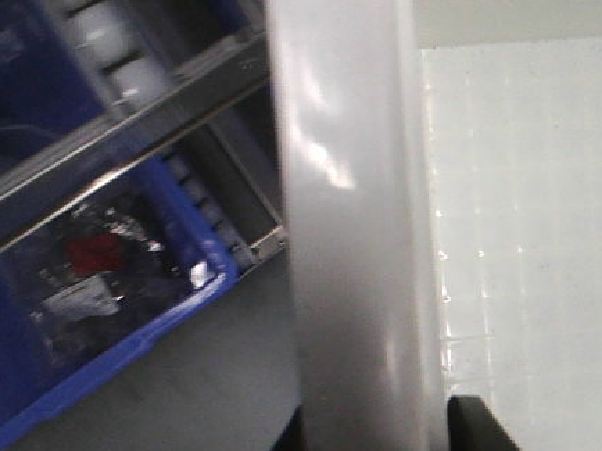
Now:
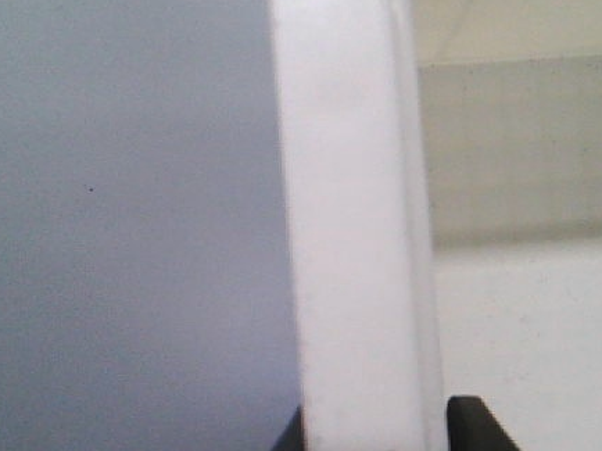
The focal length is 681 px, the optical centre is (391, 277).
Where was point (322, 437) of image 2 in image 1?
moved
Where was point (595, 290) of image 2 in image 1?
[595, 287]
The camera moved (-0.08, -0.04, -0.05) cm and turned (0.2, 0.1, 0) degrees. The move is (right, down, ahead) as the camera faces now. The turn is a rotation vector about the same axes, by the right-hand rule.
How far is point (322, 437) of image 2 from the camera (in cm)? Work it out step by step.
In image 1: it moved, so can't triangulate
Depth ≈ 8.3 cm
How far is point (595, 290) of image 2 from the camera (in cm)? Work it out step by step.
In image 1: (595, 287)
Lens distortion: small
Corrected for the turn = (595, 287) rotated by (-0.2, -0.1, 0) degrees = (594, 289)
Parallax in x = 594 - 595 = -1 px, too small to triangulate
Depth ≈ 30.6 cm
